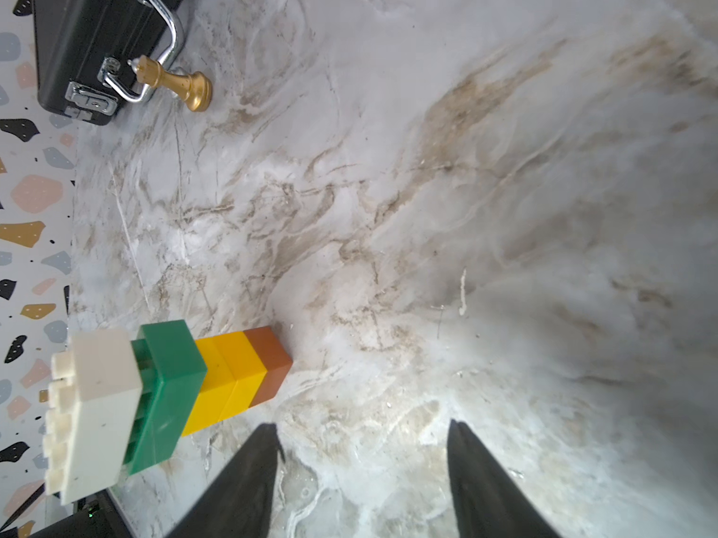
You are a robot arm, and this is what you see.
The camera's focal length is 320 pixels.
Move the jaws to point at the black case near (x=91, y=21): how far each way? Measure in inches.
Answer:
left by 9.5in; up by 5.4in
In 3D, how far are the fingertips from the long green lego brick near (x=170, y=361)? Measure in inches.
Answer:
3.8in
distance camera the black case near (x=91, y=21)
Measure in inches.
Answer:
10.9in
